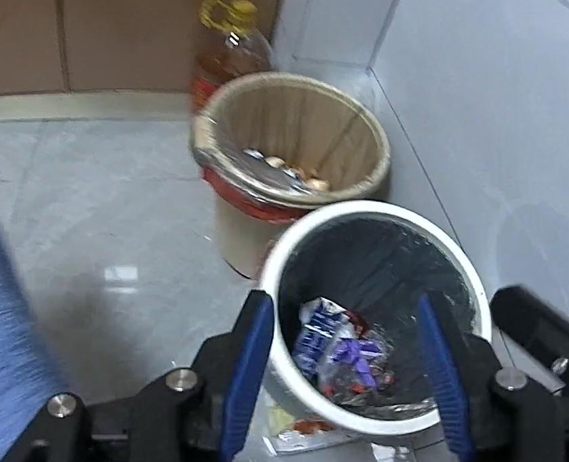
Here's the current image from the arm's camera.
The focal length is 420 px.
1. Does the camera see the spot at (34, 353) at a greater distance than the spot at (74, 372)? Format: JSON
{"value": false}
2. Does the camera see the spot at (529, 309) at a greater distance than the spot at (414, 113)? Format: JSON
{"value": false}
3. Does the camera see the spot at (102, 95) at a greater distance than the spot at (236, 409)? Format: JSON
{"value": true}
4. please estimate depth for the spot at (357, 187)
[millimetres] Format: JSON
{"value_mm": 527}
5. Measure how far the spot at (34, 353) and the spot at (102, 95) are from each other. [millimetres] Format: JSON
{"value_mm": 806}
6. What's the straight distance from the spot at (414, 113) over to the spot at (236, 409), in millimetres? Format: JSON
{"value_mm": 561}
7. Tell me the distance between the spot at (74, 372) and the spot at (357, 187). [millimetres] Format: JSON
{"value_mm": 525}
